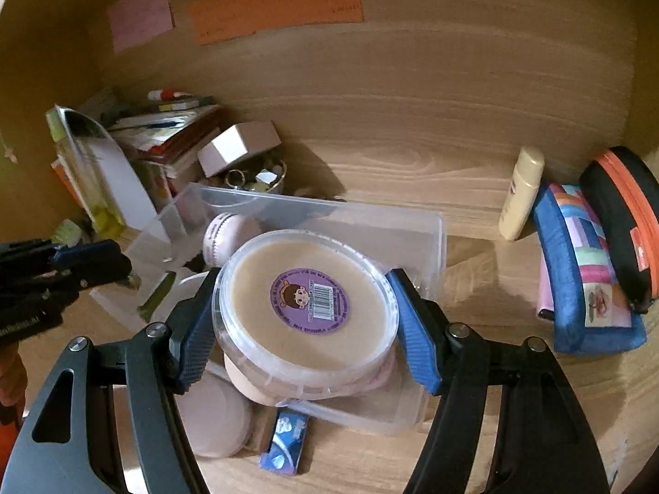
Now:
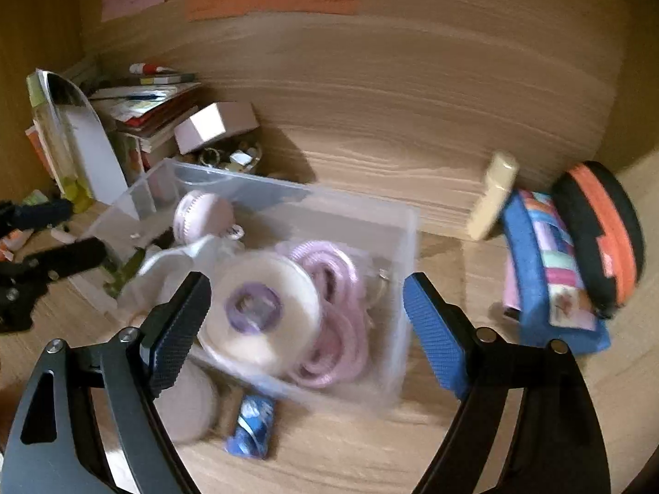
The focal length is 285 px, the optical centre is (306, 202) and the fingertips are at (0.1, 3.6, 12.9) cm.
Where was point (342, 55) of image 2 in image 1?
[355, 65]
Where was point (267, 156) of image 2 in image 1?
[293, 172]
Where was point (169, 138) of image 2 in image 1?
[193, 163]
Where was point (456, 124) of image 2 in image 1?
[477, 122]
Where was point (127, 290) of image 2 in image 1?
[159, 311]
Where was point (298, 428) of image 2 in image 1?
[331, 443]
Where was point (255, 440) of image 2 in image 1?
[288, 455]
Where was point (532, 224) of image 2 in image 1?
[562, 219]
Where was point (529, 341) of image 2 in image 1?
[562, 343]
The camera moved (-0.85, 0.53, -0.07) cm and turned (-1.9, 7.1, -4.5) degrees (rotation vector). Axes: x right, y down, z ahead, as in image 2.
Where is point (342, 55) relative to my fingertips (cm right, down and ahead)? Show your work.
In image 1: (355, 65)
Lens distortion: too large to triangulate
Estimated depth: about 26.3 cm
Right of the camera: about 3.7 cm
Down from the camera: about -15.1 cm
From the fingertips = (right, down, depth) - fingertips = (3.7, -15.1, 26.3) - (0.1, 3.6, 12.9) = (3.6, -18.7, 13.4) cm
Is that point where the fingertips would close? no
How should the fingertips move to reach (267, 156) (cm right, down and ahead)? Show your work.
In image 1: (293, 172)
Lens distortion: small
Without the rotation = (293, 172) rotated by (1.9, -7.1, 4.5) degrees = (260, 160)
Disparity in x = 260 - 267 = -7 px, too small to triangulate
Estimated depth: about 36.6 cm
Right of the camera = (x - centre x) * depth / focal length = (267 - 306) * 36.6 / 285 = -5.0 cm
Down from the camera = (y - centre y) * depth / focal length = (156 - 202) * 36.6 / 285 = -5.9 cm
From the fingertips = (right, down, depth) - fingertips = (-5.0, -5.9, 36.6) - (0.1, 3.6, 12.9) = (-5.1, -9.5, 23.7) cm
Is that point where the fingertips would close? no
